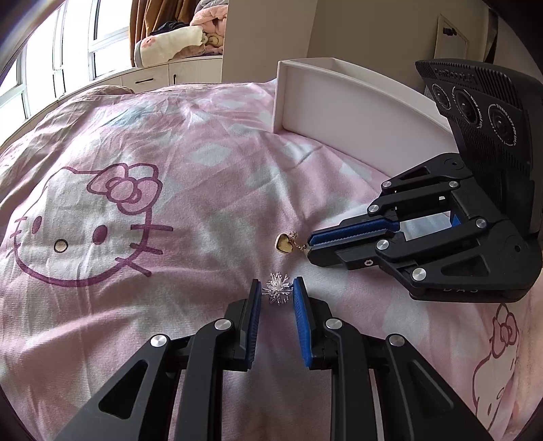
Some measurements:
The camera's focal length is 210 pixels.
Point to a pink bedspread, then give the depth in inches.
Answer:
(203, 170), 6.7 in
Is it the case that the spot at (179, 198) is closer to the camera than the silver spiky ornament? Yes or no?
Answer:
no
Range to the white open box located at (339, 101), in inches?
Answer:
7.3 in
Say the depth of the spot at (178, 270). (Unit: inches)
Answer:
4.4 in
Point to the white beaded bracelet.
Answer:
not visible
